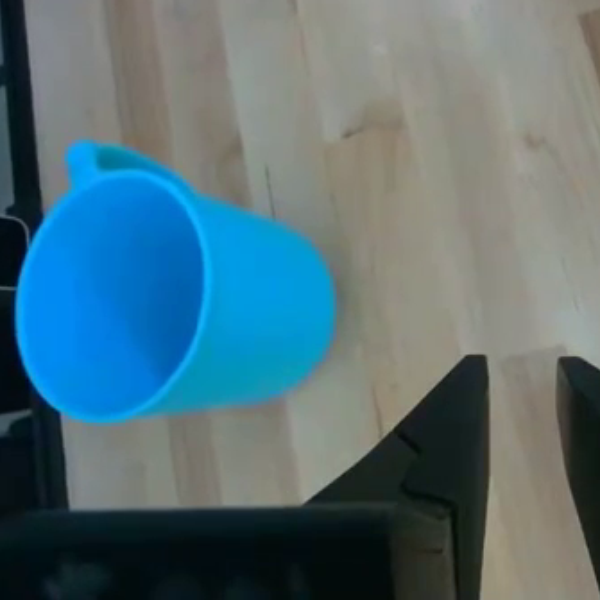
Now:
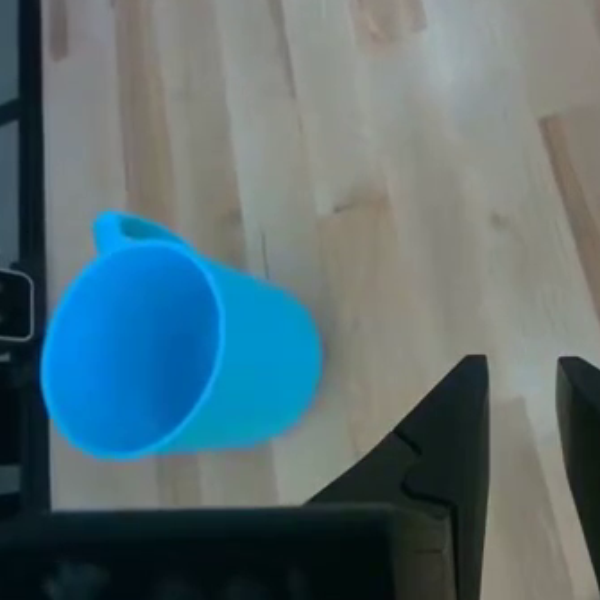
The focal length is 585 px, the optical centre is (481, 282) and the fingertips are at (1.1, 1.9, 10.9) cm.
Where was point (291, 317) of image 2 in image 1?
[296, 257]
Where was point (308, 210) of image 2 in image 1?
[315, 136]
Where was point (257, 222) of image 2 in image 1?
[258, 153]
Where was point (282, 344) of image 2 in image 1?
[284, 289]
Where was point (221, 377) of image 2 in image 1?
[210, 327]
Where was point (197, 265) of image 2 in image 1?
[177, 198]
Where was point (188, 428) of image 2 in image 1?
[178, 387]
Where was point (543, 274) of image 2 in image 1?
[586, 201]
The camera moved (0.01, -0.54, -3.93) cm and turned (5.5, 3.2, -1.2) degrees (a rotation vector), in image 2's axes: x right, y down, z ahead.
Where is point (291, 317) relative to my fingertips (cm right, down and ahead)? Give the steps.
In image 1: (296, 257)
Lens distortion: small
With the camera's turn undone = (296, 257) rotated by (-5.5, -3.2, 1.2) degrees = (259, 309)
Disparity in x = 259 − 291 = -32 px
Pixels from centre = 259 − 481 = -222 px
Depth = (focal length × move right − pixels from centre × move ahead) ÷ disparity = (585 × 0.01 − (-222) × (-3.93)) ÷ (-32) = (5.85 − 872.46) ÷ (-32) = -866.61 ÷ (-32) = 27.1 cm
Right of the camera = (x − centre x) × depth ÷ focal length = (291 − 481) × 27.1 ÷ 585 = -8.8 cm
Down from the camera = (y − centre y) × depth ÷ focal length = (317 − 282) × 27.1 ÷ 585 = 1.6 cm
From the fingertips = (right, down, depth) − fingertips = (-8.8, 1.6, 27.1) − (1.1, 1.9, 10.9) = (-9.9, -0.3, 16.2) cm
Would the fingertips close on that exact spot? no
